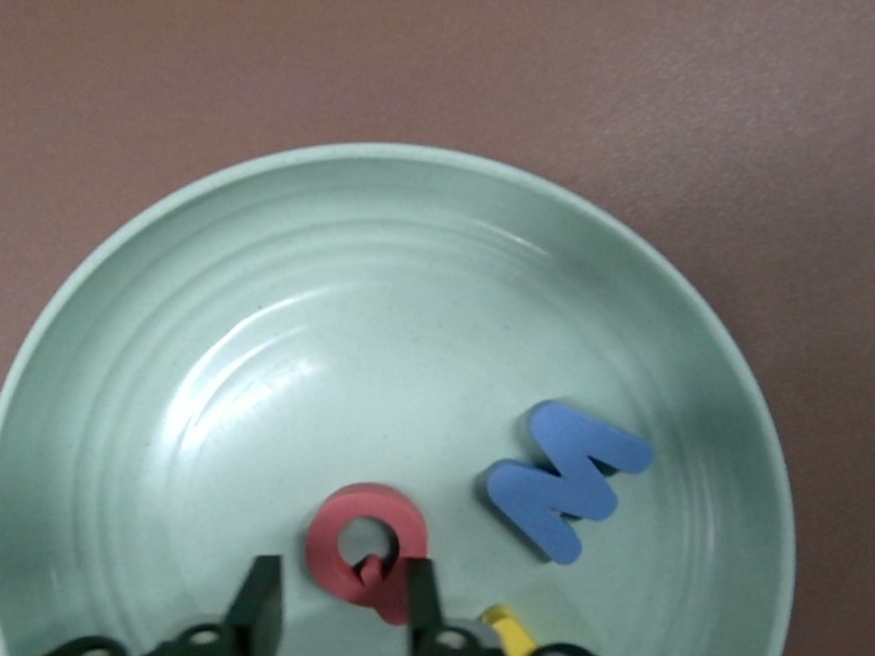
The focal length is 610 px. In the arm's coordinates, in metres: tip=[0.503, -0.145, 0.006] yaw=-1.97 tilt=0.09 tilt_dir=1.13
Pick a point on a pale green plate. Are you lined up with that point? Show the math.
Pale green plate: pixel (267, 313)
Spot straight below the gripper: (342, 609)
Offset right in the picture ≈ -0.019 m
Offset up in the picture ≈ 0.081 m
Picture right, in the arm's axes = (cos(yaw), sin(yaw)) = (cos(-1.97), sin(-1.97)) = (-0.389, -0.921)
Picture up, in the arm's axes = (-sin(yaw), cos(yaw)) = (0.921, -0.389)
Move = offset right × picture right + offset up × picture up = -0.019 × (-0.389, -0.921) + 0.081 × (0.921, -0.389) = (0.082, -0.014) m
Goal = tip + move = (0.503, -0.145) + (0.082, -0.014) = (0.585, -0.159) m
Length of the move = √(0.082² + (-0.014)²) = 0.083 m
Lined up (within 0.02 m)? 0.083 ≥ 0.02, so no
